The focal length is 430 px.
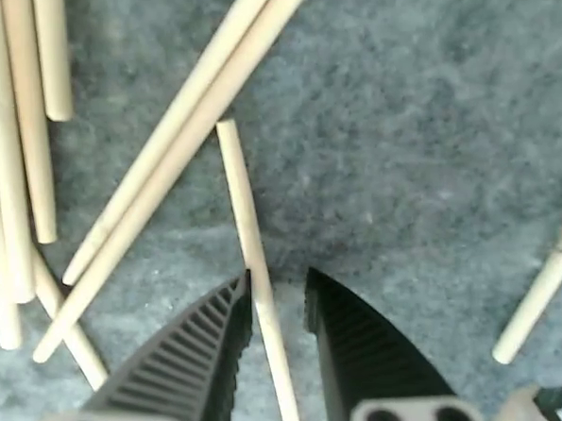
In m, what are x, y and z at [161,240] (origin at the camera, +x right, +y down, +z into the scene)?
(-0.034, 0.008, 0.121)

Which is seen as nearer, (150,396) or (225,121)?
(150,396)

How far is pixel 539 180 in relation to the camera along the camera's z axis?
114 millimetres

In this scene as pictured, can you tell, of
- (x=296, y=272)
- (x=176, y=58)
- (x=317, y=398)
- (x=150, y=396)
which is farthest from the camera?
(x=317, y=398)

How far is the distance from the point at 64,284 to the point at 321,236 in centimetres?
7.6

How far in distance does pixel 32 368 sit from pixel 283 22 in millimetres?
132

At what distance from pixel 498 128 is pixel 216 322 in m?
0.085

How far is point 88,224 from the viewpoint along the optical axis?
11.9 centimetres

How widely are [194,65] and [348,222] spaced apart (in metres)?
0.057

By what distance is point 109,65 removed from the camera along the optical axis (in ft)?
0.335

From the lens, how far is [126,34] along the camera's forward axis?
3.91 inches

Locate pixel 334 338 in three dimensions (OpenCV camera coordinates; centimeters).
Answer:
(1.2, 2.9, 9.5)

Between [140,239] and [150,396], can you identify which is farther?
[140,239]

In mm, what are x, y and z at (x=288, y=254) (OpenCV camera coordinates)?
(2, 13, 123)

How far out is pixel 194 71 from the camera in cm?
10.1

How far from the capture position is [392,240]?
12.1cm

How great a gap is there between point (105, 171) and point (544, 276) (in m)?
0.127

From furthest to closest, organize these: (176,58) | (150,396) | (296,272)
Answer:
(296,272), (176,58), (150,396)

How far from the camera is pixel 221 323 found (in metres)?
0.101

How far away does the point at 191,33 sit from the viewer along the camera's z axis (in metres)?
0.099

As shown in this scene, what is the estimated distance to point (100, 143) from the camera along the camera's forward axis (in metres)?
0.110

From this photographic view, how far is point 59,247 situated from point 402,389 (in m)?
0.098

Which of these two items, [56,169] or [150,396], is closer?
[150,396]
